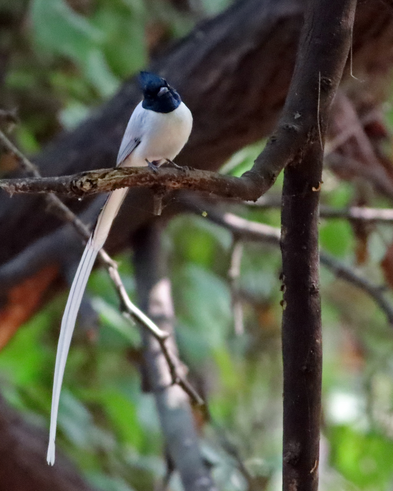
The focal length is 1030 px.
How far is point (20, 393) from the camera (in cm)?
143.7
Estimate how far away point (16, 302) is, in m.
1.472
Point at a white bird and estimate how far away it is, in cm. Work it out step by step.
Position in the image: (138, 148)
Edges: (46, 457), (167, 83)
Apparent size = sqrt((167 - 46)^2 + (457 - 83)^2) = 393 px
True size: about 32.2 cm
Depth = focal length * true size / apparent size = 1030 * 32.2 / 393 = 84.4 cm
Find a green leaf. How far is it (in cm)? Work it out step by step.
Position in the image: (116, 321)
Edges: (92, 298), (139, 343)
Apparent size = sqrt((139 - 92)^2 + (343 - 298)^2) = 65 px
True size: about 8.9 cm
Depth = focal length * true size / apparent size = 1030 * 8.9 / 65 = 141.0 cm
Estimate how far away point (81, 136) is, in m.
1.491
